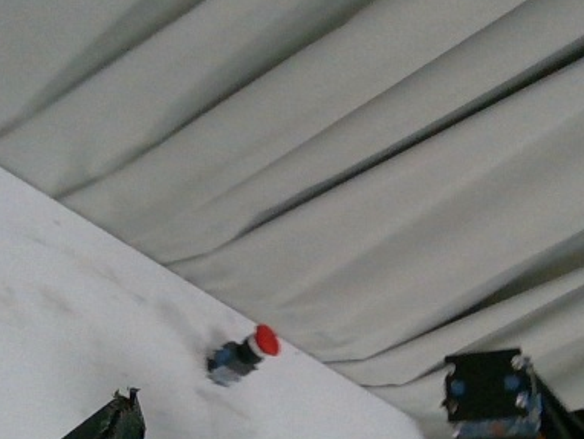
Is the spot at column 69, row 392 further away from the camera than the spot at column 175, row 269?
No
How far does the camera sit from the spot at column 496, row 295? Use cm.
82.3 centimetres
Looking at this photo, would you say the spot at column 260, row 366 is nearer to the camera than the spot at column 173, row 172?
No
Estimate the distance from the camera to the spot at column 146, row 146. Use cm.
56.0 centimetres
Distance from the spot at column 486, row 150 to the spot at column 175, row 269? Use cm.
36.2 centimetres
please estimate depth for the spot at column 486, row 150
Use cm.
61.3 centimetres
How far apart are the spot at column 146, row 146 and the spot at column 173, row 172 in real space, point to point? Use cm.
3.3 centimetres
